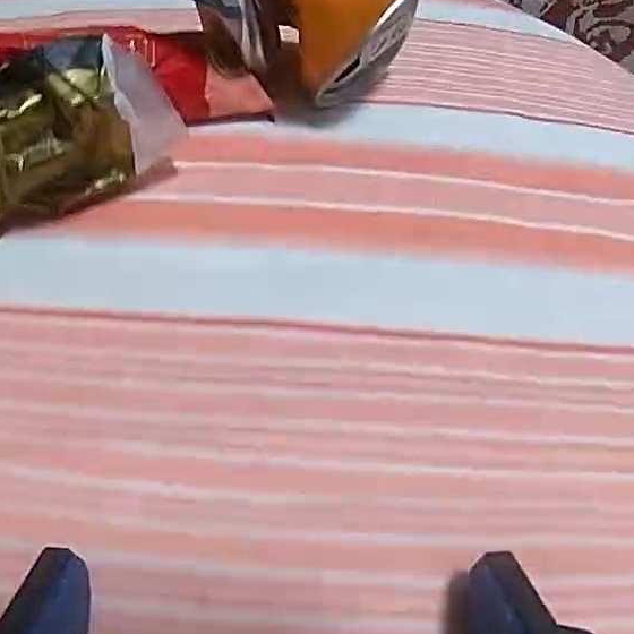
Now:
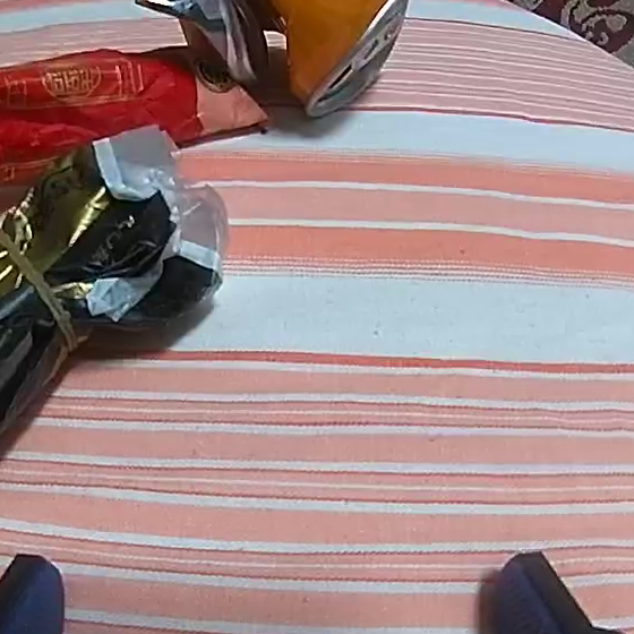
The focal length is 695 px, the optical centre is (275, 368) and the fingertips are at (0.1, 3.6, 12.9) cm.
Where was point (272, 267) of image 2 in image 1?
[273, 244]
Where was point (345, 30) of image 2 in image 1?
[356, 24]
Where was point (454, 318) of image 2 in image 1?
[449, 297]
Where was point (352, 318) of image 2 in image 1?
[347, 293]
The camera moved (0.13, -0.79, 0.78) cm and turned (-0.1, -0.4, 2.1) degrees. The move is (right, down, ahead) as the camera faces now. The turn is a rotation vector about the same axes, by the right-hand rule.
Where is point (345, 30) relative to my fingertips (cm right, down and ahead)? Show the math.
Match in image 1: (356, 24)
Lens distortion: too large to triangulate
Depth by eye ≈ 17.7 cm
Right of the camera ≈ 2.0 cm
Down from the camera ≈ -9.5 cm
From the fingertips = (right, down, depth) − fingertips = (2.0, -9.5, 17.7) − (0.1, 3.6, 12.9) = (1.9, -13.1, 4.8) cm
Between the fingers? no
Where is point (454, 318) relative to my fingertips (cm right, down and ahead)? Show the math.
Match in image 1: (449, 297)
Lens distortion: small
Without the rotation = (449, 297) rotated by (0.1, 0.4, -2.1) degrees = (451, 289)
Disparity in y = 289 − 318 = -29 px
Pixels from centre = 289 − 368 = -79 px
Depth = (focal length × move down − pixels from centre × move ahead) ÷ disparity = (695 × (-0.79) − (-79) × 0.78) ÷ (-29) = (-549.05 − (-61.62)) ÷ (-29) = -487.43 ÷ (-29) = 16.8 cm
Right of the camera = (x − centre x) × depth ÷ focal length = (454 − 275) × 16.8 ÷ 695 = 4.3 cm
Down from the camera = (y − centre y) × depth ÷ focal length = (318 − 368) × 16.8 ÷ 695 = -1.2 cm
From the fingertips = (right, down, depth) − fingertips = (4.3, -1.2, 16.8) − (0.1, 3.6, 12.9) = (4.2, -4.8, 3.9) cm
Between the fingers? no
